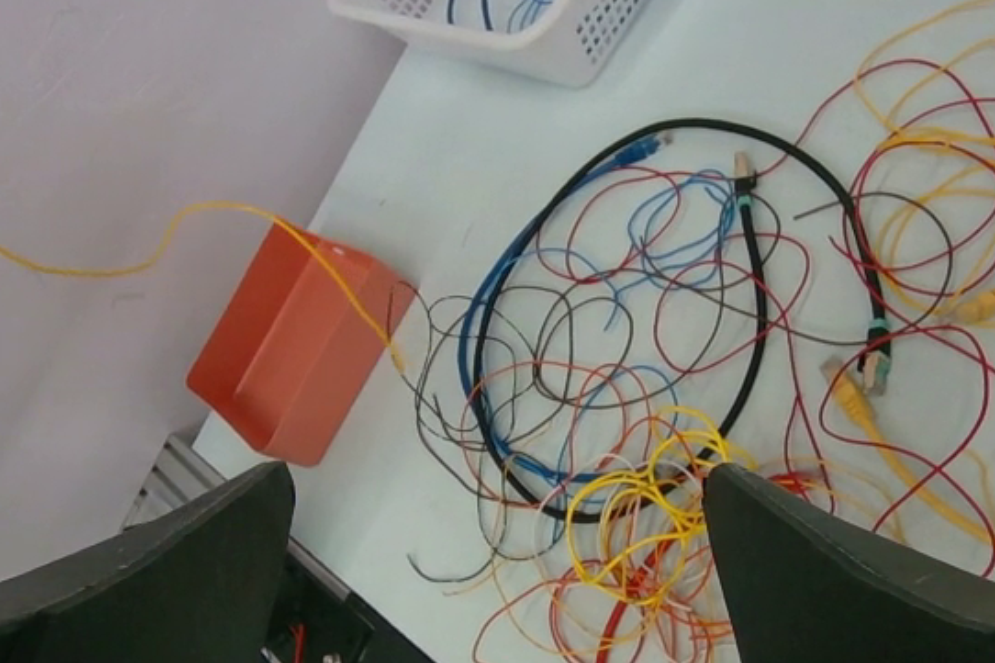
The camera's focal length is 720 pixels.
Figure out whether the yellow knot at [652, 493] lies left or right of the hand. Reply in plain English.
To line up with the yellow knot at [652, 493], the gripper must shift right.
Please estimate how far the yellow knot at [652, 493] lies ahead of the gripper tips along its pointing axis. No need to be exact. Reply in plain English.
Only counting the approach direction, the yellow knot at [652, 493] is forward of the fingertip plane by 0.15 m.
